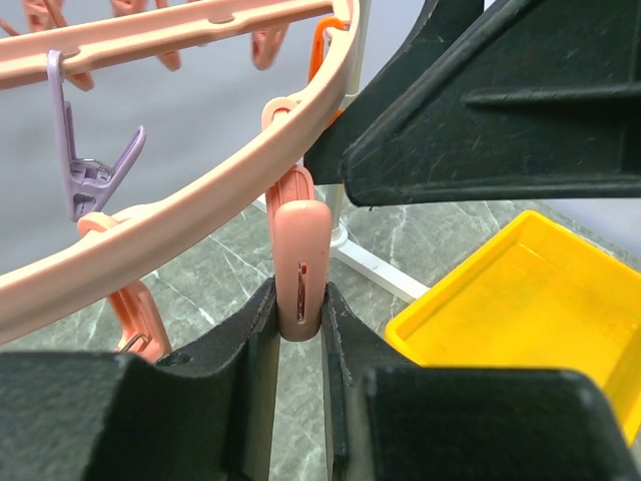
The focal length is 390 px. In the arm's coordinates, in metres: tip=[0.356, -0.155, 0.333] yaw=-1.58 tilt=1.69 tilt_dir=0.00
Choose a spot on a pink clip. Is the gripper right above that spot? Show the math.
Pink clip: pixel (298, 217)
Going straight down, the gripper lands at: (303, 289)
Offset right in the picture ~ -0.003 m
Offset up in the picture ~ -0.018 m, ignoring height (the point only appears above the landing spot because of the viewpoint)
Picture right, in the arm's axes = (cos(yaw), sin(yaw)) = (cos(-1.58), sin(-1.58)) = (-0.009, -1.000)
Picture up, in the arm's axes = (-sin(yaw), cos(yaw)) = (1.000, -0.009)
Move = offset right * picture right + offset up * picture up = -0.003 * (-0.009, -1.000) + (-0.018) * (1.000, -0.009) = (-0.018, 0.003) m
New position = tip + move = (0.356, -0.155) + (-0.018, 0.003) = (0.338, -0.152) m
Distance to move = sqrt((-0.018)**2 + 0.003**2) = 0.018 m
Lined up (within 0.02 m)? 0.018 < 0.02, so yes
